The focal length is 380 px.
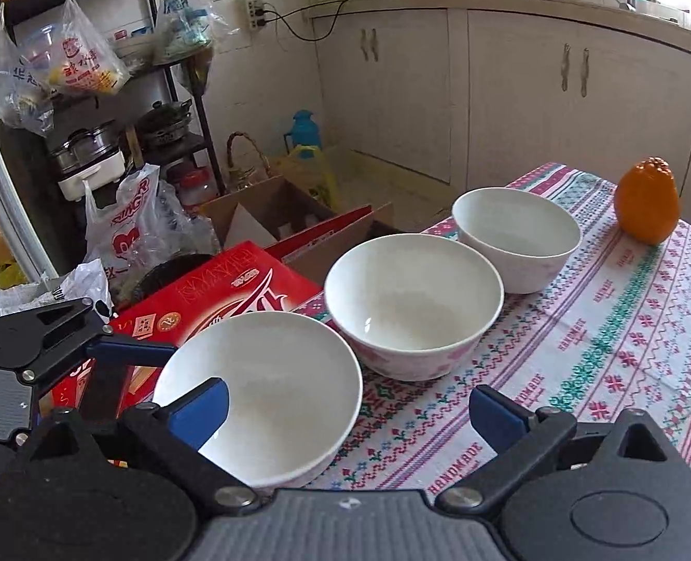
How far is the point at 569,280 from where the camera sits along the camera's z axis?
30.4 cm

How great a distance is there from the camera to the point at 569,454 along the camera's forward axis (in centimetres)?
7.4

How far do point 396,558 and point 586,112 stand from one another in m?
1.18

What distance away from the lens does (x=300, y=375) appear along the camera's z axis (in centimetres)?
21.9

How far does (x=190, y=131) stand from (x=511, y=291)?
138.3 cm

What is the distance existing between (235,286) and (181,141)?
982mm

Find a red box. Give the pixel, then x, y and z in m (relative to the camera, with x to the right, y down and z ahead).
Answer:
(218, 293), at (-0.195, 0.018, 0.570)

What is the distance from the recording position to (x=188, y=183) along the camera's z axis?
131.1 centimetres

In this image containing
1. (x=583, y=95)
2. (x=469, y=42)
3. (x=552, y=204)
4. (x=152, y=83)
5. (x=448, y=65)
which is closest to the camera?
(x=552, y=204)

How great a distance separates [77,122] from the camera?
1.13 metres

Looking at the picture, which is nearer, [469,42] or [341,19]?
[469,42]

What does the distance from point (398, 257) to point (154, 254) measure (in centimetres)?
90.5

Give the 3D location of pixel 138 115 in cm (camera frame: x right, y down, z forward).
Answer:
(-82.3, -66.2, 128.1)

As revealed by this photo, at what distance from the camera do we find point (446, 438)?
0.21m

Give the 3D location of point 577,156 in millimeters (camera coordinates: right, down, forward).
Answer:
(683, -373, 957)

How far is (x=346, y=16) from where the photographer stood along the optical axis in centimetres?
136.0

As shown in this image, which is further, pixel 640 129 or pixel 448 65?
pixel 448 65

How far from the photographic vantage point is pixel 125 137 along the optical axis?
1087 mm
